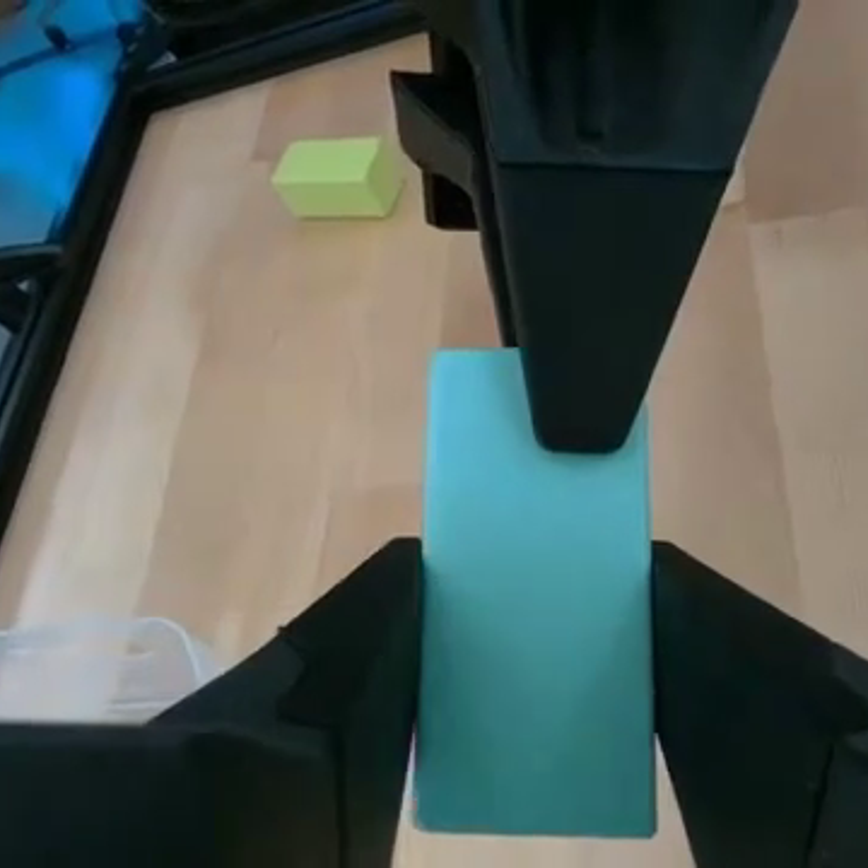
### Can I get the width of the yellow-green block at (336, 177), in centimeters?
approximately 3.9 centimeters

